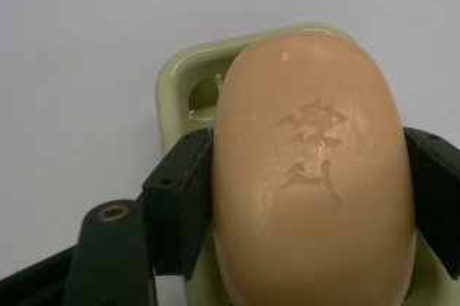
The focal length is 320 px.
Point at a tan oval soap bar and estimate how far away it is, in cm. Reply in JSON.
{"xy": [314, 219], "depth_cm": 7.1}
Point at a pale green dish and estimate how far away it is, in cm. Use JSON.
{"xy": [192, 76], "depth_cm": 12.7}
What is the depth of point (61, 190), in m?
0.13
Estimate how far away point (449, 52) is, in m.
0.17
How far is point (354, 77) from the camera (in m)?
0.08
